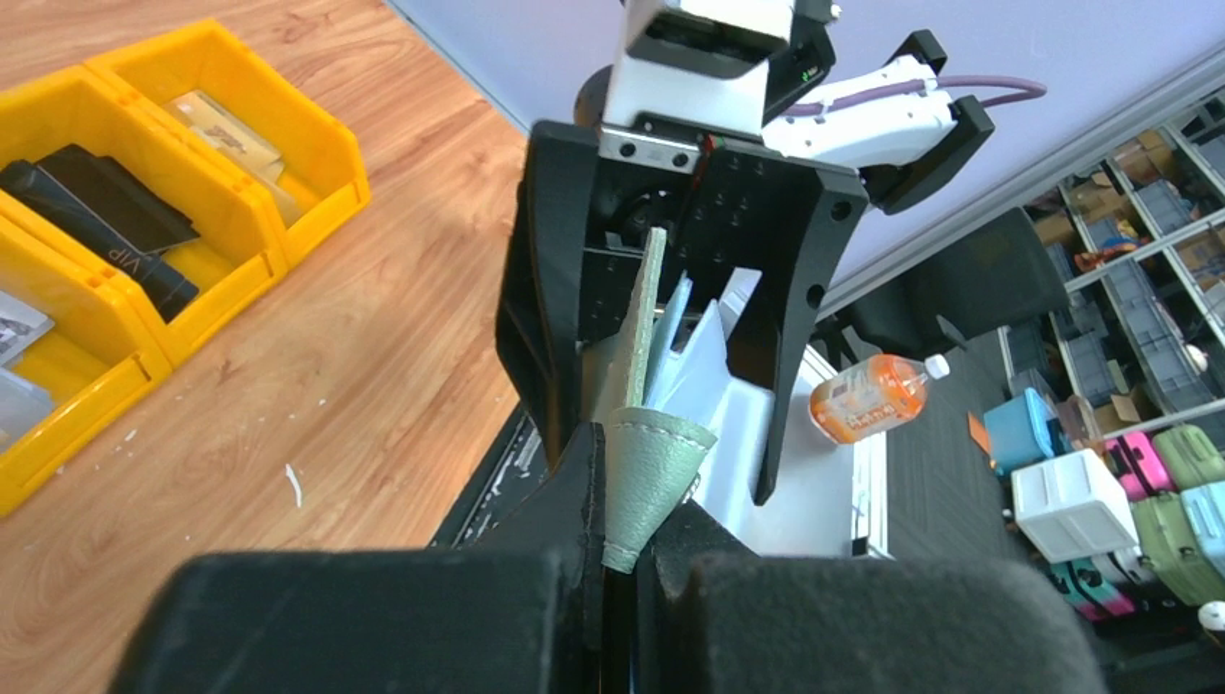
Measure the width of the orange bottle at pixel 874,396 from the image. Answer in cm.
about 10.5 centimetres
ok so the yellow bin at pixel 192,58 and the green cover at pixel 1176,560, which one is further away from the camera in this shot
the green cover
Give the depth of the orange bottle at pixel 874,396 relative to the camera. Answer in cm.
about 90.4 centimetres
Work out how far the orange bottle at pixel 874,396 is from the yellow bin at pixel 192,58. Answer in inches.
about 34.5 inches
